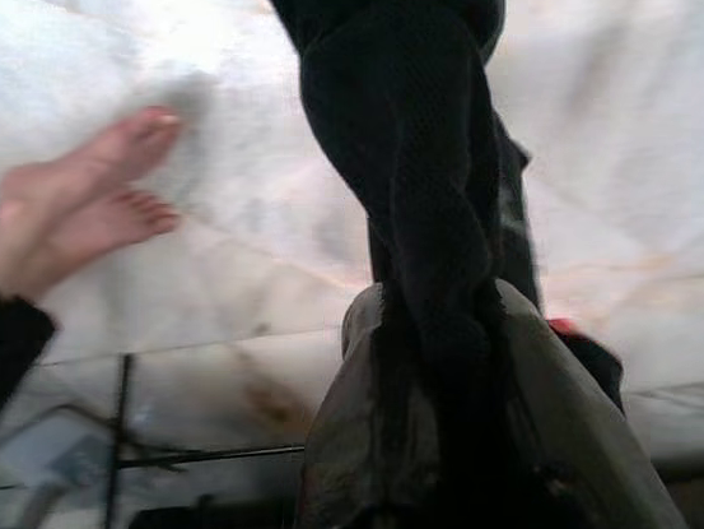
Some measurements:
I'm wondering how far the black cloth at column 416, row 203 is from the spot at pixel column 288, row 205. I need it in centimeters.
Approx. 71.9 centimeters
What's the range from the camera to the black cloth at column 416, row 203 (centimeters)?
Approx. 7.5 centimeters
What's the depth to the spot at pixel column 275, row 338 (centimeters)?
Approx. 96.9 centimeters
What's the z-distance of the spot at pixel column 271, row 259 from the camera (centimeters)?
Approx. 83.9 centimeters
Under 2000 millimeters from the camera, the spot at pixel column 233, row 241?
Yep
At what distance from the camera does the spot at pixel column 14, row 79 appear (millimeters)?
Approx. 701 millimeters
